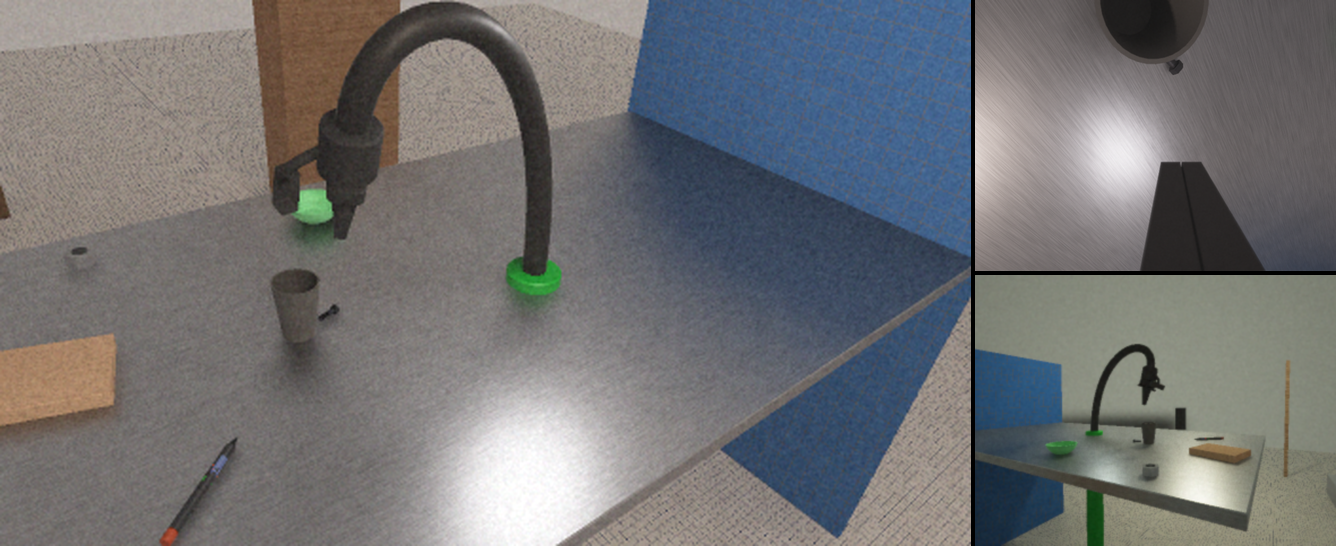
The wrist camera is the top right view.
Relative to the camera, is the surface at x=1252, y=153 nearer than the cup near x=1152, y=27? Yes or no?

No.

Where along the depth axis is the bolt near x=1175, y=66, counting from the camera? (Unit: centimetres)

About 23.1 cm.

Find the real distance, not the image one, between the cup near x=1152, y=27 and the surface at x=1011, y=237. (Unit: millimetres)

About 261 mm apart.

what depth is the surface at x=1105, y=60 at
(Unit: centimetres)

Estimated at 22.2 cm.

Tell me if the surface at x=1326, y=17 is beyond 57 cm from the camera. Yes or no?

No.

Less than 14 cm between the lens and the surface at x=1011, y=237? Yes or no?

No.

